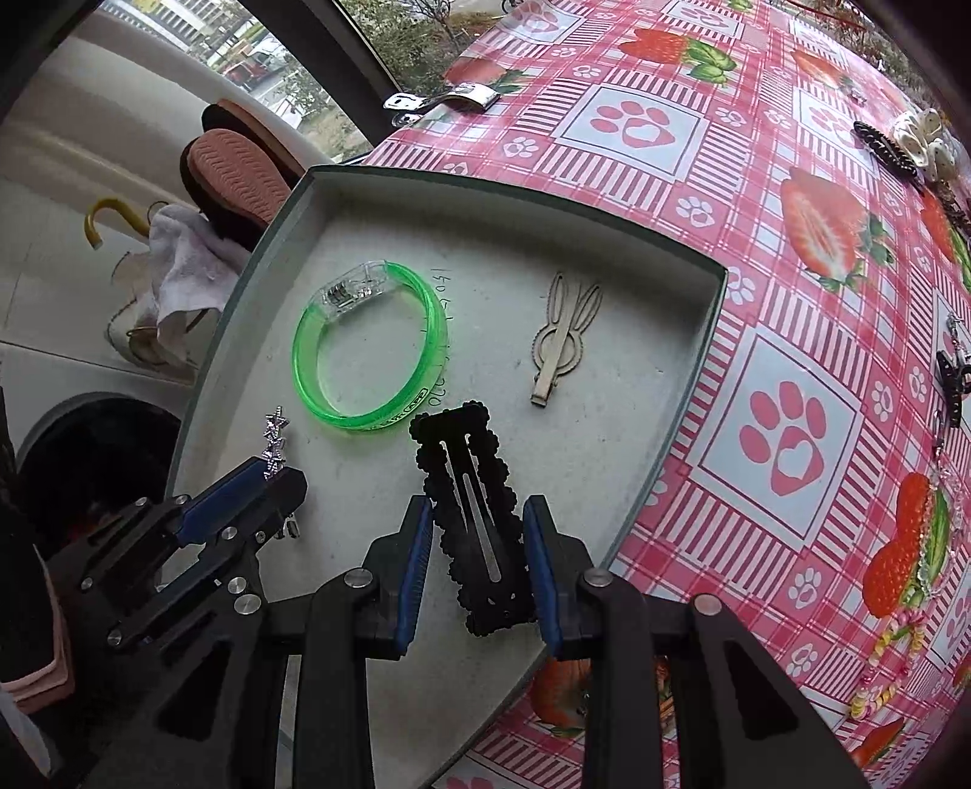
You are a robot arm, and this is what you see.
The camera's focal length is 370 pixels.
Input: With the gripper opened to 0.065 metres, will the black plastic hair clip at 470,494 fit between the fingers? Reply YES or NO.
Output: YES
